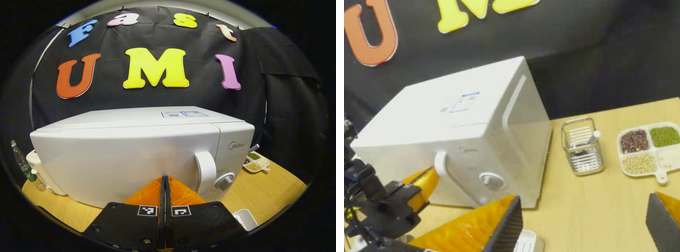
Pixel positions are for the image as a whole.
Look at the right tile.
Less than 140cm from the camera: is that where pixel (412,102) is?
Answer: yep
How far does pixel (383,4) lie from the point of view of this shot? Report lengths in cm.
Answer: About 74.7cm from the camera.
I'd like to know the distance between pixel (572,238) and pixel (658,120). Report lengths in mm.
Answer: I get 413mm.
